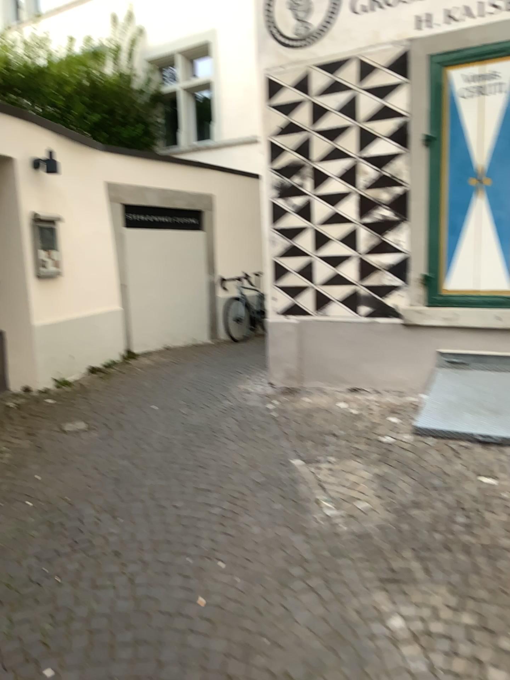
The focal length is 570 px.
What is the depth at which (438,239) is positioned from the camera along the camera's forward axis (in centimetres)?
448

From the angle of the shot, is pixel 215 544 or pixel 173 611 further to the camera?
pixel 215 544

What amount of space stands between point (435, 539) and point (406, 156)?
9.86ft

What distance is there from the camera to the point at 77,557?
261 cm

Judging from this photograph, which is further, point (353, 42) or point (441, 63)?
point (353, 42)

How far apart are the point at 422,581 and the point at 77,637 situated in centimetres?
143

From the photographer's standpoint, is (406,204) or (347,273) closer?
(406,204)

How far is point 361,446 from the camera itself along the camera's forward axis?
392 centimetres

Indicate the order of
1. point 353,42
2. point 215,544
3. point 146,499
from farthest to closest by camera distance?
point 353,42
point 146,499
point 215,544

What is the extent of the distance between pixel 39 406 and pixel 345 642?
355 cm

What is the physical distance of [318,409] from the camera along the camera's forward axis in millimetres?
4738

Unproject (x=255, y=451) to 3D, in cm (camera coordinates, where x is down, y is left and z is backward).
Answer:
(79, 1, -392)

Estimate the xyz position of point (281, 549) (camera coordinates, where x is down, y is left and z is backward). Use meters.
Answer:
(1.02, -0.12, -2.73)

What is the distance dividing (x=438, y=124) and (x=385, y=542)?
317 cm

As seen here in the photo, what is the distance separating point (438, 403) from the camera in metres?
4.14

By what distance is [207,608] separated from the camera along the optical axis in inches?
89.9

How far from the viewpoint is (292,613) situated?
7.46ft

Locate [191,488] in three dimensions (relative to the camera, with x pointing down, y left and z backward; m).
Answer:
(0.89, 0.38, -3.35)

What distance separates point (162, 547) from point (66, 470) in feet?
3.81

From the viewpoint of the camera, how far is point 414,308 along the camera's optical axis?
15.3 ft

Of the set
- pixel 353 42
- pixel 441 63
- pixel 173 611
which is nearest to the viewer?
pixel 173 611

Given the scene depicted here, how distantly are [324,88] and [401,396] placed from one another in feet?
8.88

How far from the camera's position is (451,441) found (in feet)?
12.4
